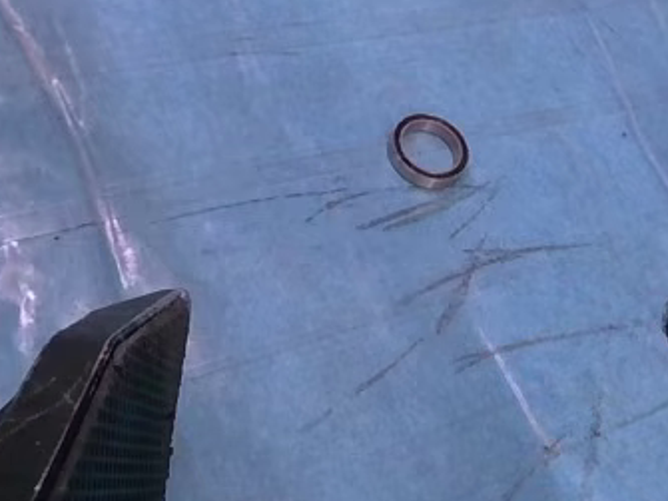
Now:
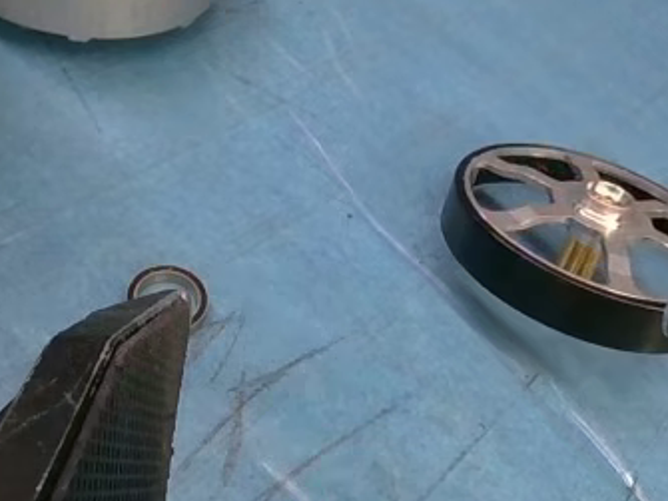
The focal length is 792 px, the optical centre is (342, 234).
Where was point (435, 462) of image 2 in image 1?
[649, 394]
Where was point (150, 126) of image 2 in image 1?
out of view
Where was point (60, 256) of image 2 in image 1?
[342, 79]
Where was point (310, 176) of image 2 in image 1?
[594, 86]
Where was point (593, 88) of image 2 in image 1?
out of view
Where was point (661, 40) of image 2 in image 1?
out of view
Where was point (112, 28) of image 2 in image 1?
out of view
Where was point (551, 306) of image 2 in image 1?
out of view
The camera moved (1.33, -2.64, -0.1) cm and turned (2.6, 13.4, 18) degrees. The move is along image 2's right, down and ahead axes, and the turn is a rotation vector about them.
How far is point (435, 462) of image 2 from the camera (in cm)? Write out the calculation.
Match in image 1: (649, 394)
Lens distortion: small
Without the rotation = (649, 394) rotated by (-2.6, -13.4, -18) degrees = (491, 350)
Disparity in y = 350 - 462 = -112 px
Pixels from centre = 350 - 234 = 116 px
Depth = (focal length * move down - pixels from centre * move ahead) / disparity = (792 * (-2.64) - 116 * (-0.1)) / (-112) = (-2090.88 - (-11.6)) / (-112) = -2079.28 / (-112) = 18.6 cm
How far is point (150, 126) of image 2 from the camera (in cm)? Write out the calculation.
Match in image 1: out of view, so can't triangulate
Depth by eye ~ 23.1 cm
